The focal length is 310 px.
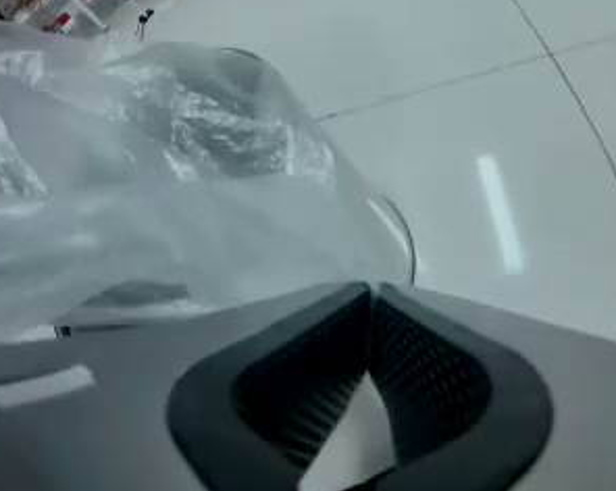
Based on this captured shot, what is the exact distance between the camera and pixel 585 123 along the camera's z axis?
303 millimetres

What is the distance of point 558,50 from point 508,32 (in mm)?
95

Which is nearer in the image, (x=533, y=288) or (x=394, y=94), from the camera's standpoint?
(x=533, y=288)

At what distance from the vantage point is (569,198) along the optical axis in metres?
0.31

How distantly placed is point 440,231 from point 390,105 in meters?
0.23

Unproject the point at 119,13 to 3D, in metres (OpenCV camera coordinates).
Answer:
(-1.227, -1.261, 1.460)

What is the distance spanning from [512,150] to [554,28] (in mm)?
259

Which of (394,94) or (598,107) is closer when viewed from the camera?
(598,107)

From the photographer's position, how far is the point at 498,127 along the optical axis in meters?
0.37

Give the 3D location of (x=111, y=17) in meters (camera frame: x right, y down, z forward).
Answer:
(-1.316, -1.269, 1.505)

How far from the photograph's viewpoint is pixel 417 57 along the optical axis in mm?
453

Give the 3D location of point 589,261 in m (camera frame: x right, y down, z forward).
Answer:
(0.322, 0.045, 0.293)

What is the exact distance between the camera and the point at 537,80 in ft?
1.12

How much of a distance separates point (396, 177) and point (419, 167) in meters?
0.04

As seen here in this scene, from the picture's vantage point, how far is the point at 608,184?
0.28 meters

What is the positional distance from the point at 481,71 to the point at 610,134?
0.22 meters

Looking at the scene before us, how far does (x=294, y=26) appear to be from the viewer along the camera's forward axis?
0.63m

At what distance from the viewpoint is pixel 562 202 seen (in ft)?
1.03

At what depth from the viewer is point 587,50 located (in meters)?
0.30

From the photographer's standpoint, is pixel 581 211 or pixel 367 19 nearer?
pixel 581 211
